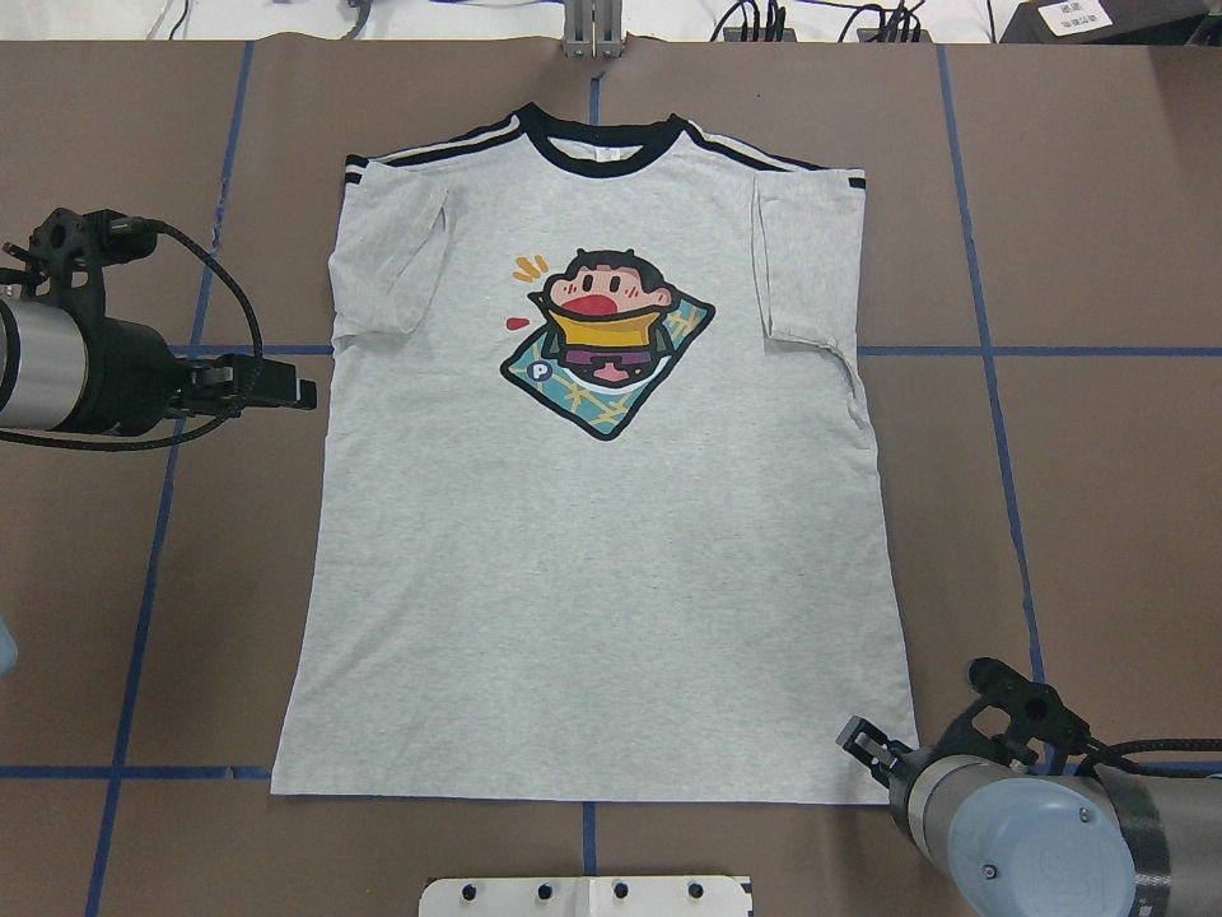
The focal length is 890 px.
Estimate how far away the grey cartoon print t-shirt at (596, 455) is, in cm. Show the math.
Actual size: about 53.7 cm
Edges: (316, 448), (875, 462)
Size in pixels = sqrt((875 - 316)^2 + (462 - 448)^2) = 559 px
Depth = focal length * actual size / size in pixels = 890 * 53.7 / 559 = 85.5 cm
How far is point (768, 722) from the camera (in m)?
0.770
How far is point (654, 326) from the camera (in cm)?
90.6
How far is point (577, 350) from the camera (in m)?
0.898
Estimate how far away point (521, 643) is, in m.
0.793
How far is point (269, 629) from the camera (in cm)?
79.5
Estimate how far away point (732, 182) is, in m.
0.972
